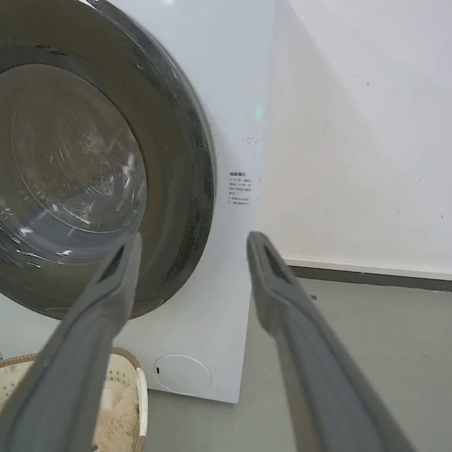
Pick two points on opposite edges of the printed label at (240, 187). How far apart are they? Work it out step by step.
Physical size ≈ 4.5 cm
Edges: (239, 205), (241, 172)
Apparent size = √((241 - 239)² + (205 - 172)²) = 33 px
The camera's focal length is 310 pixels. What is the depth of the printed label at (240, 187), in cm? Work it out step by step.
Distance from the camera = focal length × physical size / apparent size = 310 × 4.5 / 33 = 42.3 cm
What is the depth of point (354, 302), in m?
0.911
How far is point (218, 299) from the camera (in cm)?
50.1
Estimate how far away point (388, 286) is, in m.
0.981
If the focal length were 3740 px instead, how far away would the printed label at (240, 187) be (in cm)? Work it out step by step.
Distance from the camera = focal length × physical size / apparent size = 3740 × 4.5 / 33 = 510.0 cm
